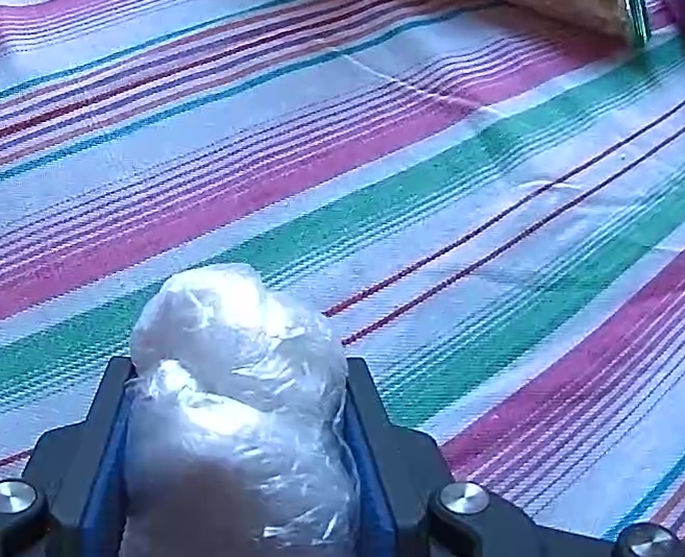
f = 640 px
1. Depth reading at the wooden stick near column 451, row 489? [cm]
I can't tell, because I don't see any wooden stick.
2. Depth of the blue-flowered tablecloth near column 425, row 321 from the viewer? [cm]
I don't see a blue-flowered tablecloth.
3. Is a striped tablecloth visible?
yes
